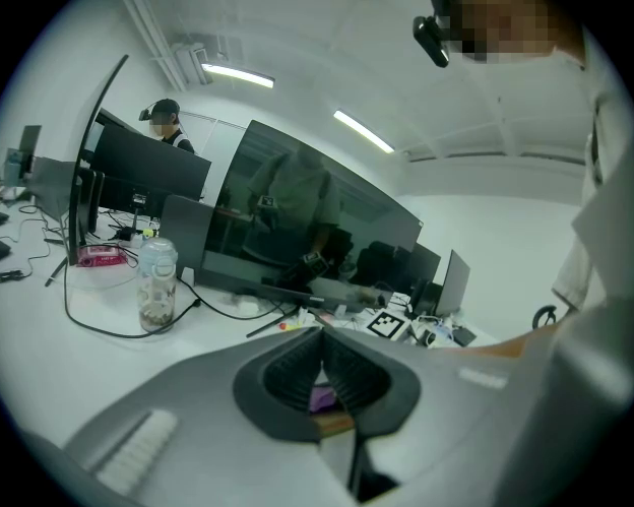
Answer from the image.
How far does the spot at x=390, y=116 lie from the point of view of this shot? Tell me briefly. The depth of the spot at x=390, y=116 is 2.11 m.
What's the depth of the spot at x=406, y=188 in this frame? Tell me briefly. Along the camera's viewing axis, the spot at x=406, y=188 is 3.22 m out.
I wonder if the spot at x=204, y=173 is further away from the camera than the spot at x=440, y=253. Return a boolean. false
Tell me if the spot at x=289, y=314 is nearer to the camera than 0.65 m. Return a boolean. true
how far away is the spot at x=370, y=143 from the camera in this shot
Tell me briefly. The estimated depth of the spot at x=370, y=143 from the camera is 2.95 m.
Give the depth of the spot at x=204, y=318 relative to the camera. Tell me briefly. The estimated depth of the spot at x=204, y=318 from the camera is 0.31 m.
